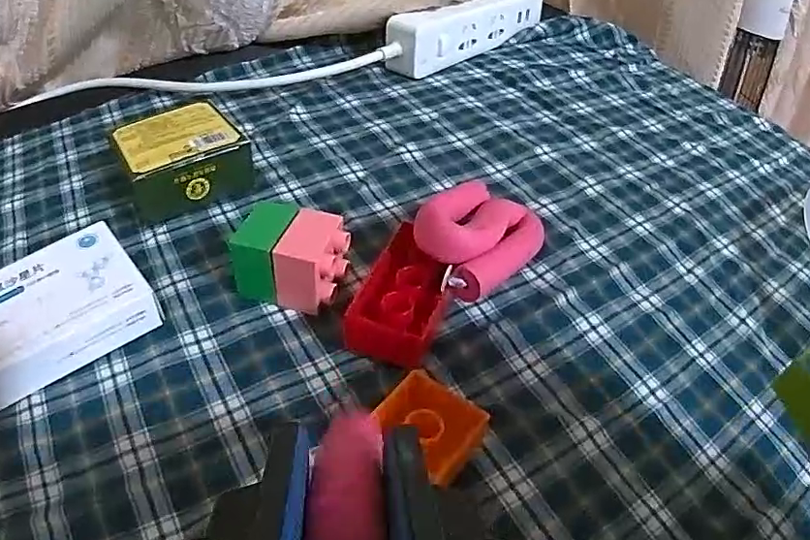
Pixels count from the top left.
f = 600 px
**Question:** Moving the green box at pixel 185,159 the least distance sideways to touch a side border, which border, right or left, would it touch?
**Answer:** left

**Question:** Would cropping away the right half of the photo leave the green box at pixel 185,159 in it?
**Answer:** yes

